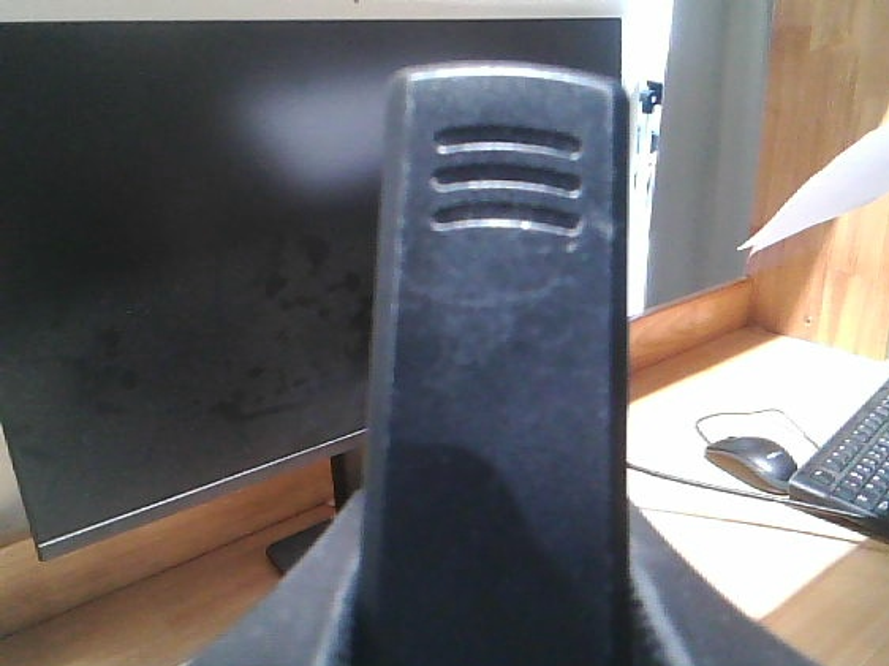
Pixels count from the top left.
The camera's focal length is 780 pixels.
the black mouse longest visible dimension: 92 mm
